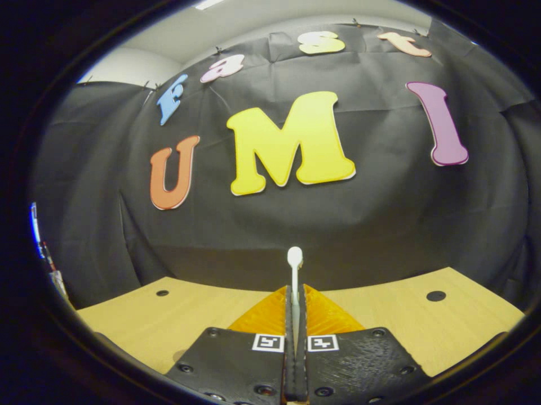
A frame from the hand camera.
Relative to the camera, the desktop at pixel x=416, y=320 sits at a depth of 8 inches.
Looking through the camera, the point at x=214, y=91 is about 23 inches away.
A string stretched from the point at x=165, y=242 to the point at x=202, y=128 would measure 19 inches.
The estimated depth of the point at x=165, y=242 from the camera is 23 inches.
